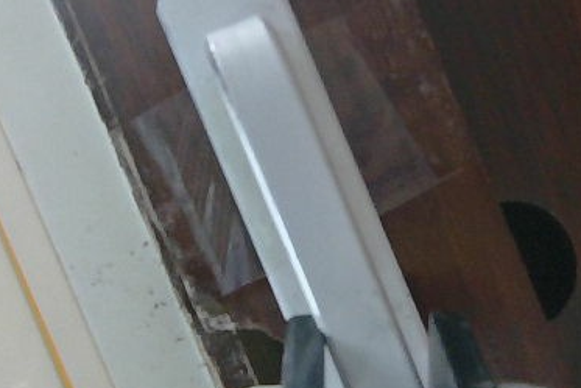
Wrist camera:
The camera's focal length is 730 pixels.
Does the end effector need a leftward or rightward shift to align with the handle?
left

